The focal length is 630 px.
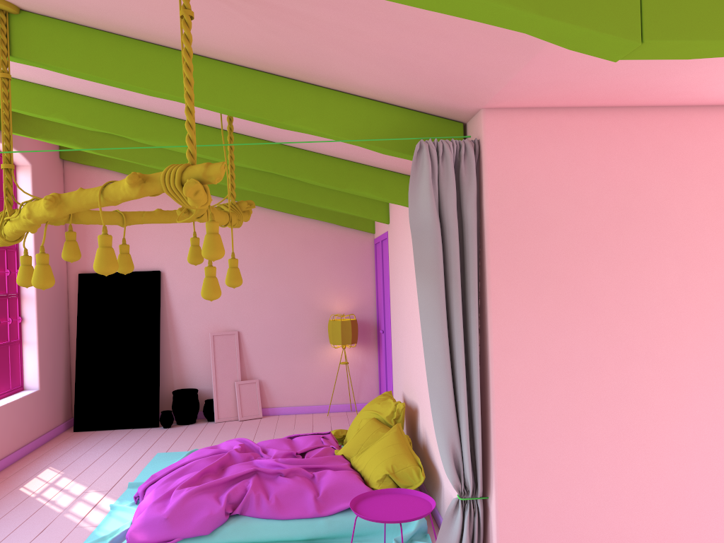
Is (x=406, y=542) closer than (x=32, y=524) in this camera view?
Yes

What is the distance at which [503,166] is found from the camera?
3.44 meters

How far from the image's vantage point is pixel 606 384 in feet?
11.4

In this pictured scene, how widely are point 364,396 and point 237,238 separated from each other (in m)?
3.03

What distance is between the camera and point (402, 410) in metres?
5.89

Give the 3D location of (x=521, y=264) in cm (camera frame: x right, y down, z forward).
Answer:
(88, -8, 345)

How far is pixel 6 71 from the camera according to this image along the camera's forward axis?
352 cm

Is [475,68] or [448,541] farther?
[448,541]

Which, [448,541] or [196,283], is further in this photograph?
[196,283]

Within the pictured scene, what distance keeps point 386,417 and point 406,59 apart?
380 centimetres

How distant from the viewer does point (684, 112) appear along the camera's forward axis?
3518mm

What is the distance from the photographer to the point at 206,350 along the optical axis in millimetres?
9249

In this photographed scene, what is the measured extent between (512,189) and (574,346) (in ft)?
3.07

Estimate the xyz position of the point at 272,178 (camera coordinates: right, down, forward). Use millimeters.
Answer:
(-1064, -1192, 7460)

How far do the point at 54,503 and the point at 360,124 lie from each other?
185 inches

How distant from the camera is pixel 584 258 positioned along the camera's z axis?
348 centimetres

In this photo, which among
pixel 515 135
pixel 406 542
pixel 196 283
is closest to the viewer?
pixel 515 135

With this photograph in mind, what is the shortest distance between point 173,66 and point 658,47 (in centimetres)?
272

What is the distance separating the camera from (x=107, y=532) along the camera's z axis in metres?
5.13

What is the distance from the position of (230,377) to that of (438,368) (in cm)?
614

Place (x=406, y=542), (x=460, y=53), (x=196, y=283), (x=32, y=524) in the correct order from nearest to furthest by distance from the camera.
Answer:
(x=460, y=53)
(x=406, y=542)
(x=32, y=524)
(x=196, y=283)

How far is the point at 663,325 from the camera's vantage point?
351cm

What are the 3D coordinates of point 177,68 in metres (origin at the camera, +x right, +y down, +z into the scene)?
(-1.06, -1.22, 3.62)
